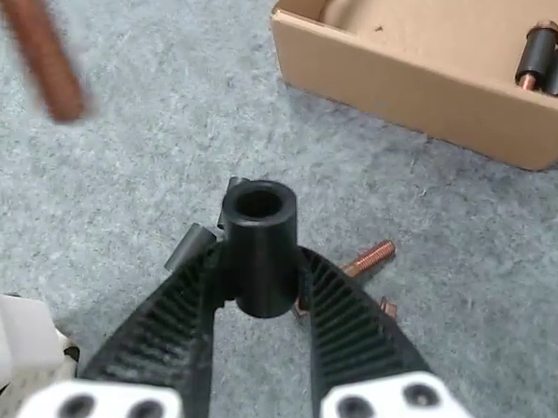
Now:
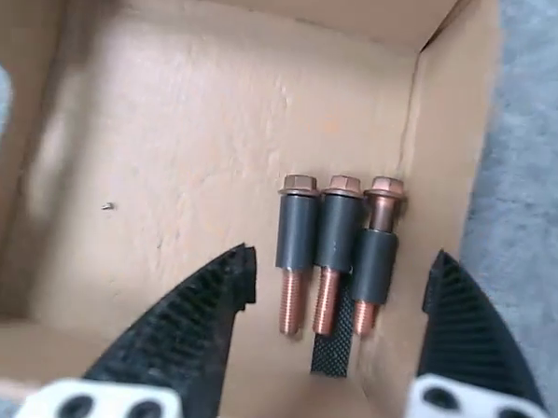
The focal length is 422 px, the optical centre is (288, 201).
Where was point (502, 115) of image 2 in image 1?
out of view
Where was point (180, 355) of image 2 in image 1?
on the gripper
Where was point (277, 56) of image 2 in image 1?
out of view
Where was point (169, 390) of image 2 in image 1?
on the gripper
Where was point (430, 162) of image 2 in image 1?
out of view
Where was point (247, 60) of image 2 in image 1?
out of view
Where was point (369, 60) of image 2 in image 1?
out of view
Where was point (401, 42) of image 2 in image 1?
out of view
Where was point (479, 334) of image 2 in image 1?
on the gripper
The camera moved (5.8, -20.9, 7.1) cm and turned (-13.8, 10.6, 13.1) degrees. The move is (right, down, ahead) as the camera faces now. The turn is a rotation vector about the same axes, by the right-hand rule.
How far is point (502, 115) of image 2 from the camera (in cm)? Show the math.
In image 1: out of view, so can't triangulate
Depth ≈ 21.1 cm
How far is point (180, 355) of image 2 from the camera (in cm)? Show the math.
In image 1: it moves with the camera, so can't triangulate
Depth ≈ 8.9 cm
